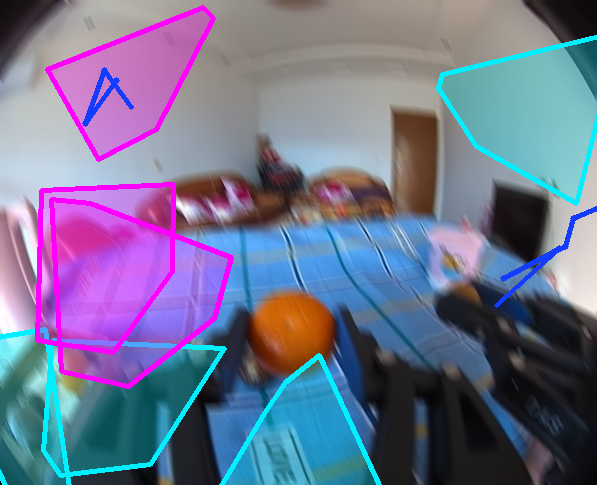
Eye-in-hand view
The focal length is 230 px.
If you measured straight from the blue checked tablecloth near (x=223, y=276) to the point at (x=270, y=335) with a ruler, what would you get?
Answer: 0.8ft.
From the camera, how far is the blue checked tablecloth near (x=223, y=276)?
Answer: 1.1ft.
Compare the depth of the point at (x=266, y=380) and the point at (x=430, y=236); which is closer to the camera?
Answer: The point at (x=266, y=380).
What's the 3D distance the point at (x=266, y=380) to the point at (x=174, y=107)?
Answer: 10.6ft.
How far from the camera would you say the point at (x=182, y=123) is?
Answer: 8.0ft.
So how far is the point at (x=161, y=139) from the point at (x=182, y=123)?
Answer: 1.4ft.
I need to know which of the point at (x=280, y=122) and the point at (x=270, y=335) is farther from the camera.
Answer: The point at (x=280, y=122).
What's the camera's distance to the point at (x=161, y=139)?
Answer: 7.2ft.
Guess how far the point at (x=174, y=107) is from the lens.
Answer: 7.3ft.
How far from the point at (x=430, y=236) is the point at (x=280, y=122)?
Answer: 14.8ft.
